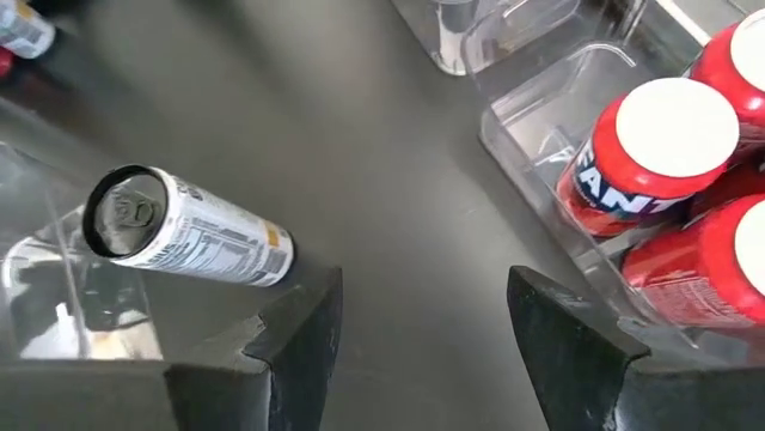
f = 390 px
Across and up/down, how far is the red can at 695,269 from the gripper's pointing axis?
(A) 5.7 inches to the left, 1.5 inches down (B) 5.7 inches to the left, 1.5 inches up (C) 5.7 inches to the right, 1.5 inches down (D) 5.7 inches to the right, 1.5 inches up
C
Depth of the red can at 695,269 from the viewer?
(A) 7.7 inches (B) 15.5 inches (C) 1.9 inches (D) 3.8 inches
A
